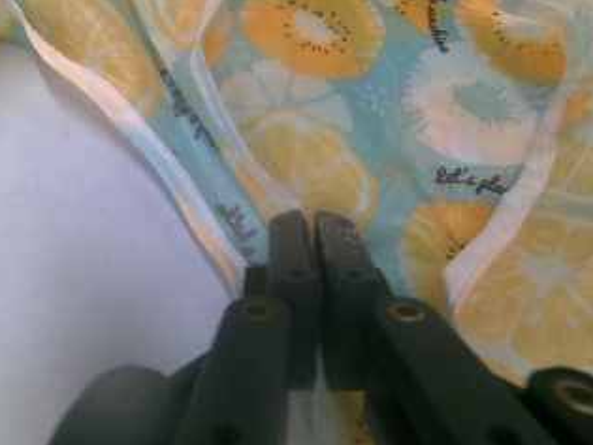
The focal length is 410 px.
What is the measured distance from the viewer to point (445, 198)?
11.8cm

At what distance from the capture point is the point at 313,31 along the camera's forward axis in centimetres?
13.3

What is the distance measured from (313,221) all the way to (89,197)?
0.219 ft

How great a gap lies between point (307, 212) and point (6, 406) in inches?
3.48

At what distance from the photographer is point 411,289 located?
0.092 meters

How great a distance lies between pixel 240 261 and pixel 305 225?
17 mm

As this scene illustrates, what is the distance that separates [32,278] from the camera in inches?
4.20

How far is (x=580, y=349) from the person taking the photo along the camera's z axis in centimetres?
8.6

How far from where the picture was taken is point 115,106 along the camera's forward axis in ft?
0.326

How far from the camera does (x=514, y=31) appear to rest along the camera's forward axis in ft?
0.450

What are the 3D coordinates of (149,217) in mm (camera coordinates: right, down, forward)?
(-41, -1, 113)

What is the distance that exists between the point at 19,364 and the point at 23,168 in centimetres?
5.6

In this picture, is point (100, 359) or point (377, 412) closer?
point (377, 412)

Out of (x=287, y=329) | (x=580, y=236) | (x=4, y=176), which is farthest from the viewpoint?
(x=4, y=176)

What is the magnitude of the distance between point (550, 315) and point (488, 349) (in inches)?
0.60

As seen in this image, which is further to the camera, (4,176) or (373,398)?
(4,176)

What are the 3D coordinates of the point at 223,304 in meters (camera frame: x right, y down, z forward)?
(-0.019, 0.021, 0.104)

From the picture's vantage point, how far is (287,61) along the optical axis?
12.6 centimetres

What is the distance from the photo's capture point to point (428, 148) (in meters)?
0.123

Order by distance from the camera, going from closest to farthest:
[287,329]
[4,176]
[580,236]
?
[287,329] < [580,236] < [4,176]

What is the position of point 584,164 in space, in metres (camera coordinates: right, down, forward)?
(0.067, -0.013, 0.098)

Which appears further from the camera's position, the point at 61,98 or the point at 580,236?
the point at 61,98

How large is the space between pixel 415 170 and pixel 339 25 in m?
0.056
